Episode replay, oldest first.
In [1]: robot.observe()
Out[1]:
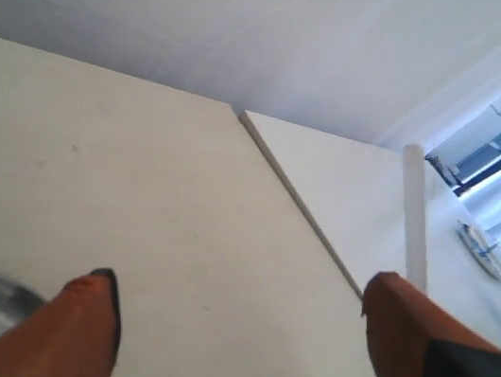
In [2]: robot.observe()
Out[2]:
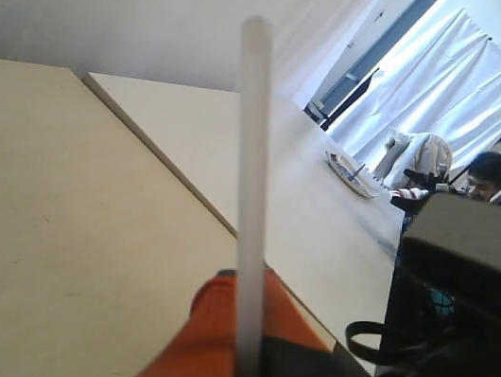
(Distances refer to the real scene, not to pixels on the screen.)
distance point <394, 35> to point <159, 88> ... 280.7cm
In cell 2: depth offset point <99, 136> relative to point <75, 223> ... 19.0cm
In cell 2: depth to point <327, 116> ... 324.7cm
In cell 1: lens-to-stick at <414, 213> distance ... 133.6cm
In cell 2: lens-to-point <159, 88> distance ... 103.2cm
